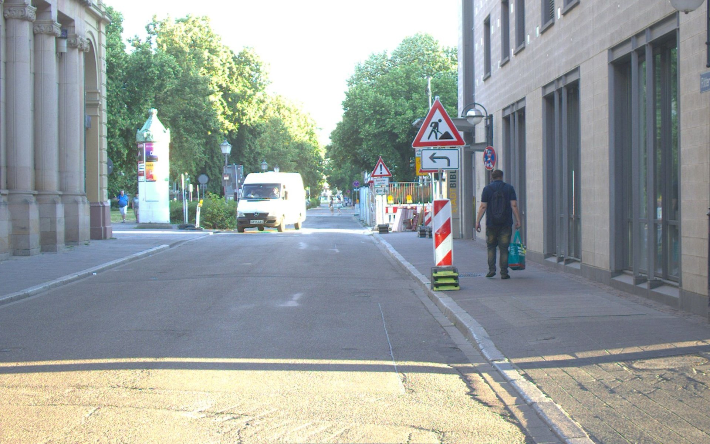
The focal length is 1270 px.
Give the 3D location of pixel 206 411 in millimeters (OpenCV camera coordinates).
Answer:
(-1048, 1387, 9100)

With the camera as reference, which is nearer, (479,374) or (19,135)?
(479,374)

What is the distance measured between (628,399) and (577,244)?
41.6 ft

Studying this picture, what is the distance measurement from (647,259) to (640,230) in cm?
145

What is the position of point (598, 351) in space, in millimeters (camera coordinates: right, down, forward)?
(2327, 1255, 11972)

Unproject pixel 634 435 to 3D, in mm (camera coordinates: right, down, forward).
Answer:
(1783, 1368, 8010)

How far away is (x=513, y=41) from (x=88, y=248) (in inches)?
498

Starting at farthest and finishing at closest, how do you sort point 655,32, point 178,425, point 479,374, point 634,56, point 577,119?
point 577,119, point 634,56, point 655,32, point 479,374, point 178,425

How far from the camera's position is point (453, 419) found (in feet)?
29.6

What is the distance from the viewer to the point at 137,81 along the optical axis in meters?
78.4

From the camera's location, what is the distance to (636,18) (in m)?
17.3

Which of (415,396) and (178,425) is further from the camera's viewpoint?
(415,396)

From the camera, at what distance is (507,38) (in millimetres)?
31425

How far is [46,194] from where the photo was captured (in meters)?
32.3

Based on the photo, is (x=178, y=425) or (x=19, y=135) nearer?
(x=178, y=425)

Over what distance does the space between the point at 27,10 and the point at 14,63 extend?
1291 millimetres

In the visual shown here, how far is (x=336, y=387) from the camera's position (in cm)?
1038

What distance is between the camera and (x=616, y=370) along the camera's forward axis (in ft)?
35.6

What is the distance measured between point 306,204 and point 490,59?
2053cm

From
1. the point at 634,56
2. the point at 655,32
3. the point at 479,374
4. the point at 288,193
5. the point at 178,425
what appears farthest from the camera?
the point at 288,193

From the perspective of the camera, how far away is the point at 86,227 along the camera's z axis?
35.5 metres

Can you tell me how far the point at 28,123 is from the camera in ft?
98.1

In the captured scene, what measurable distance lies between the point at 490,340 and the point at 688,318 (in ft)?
7.92
